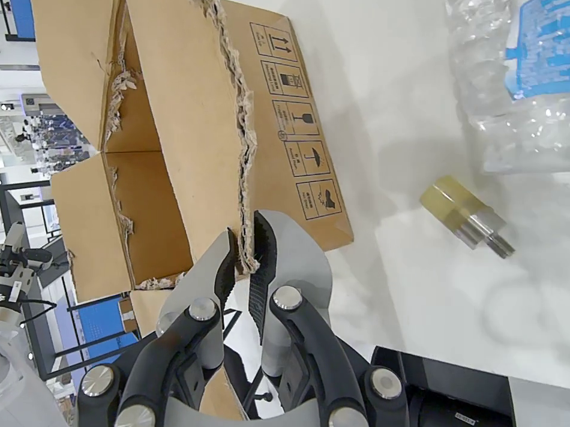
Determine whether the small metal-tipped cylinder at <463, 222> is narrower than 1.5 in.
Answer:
Yep.
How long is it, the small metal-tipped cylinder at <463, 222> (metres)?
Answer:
About 0.062 m.
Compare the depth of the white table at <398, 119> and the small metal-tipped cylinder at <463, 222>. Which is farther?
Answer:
The white table.
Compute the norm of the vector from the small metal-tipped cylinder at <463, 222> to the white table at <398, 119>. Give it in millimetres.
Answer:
About 92 mm.
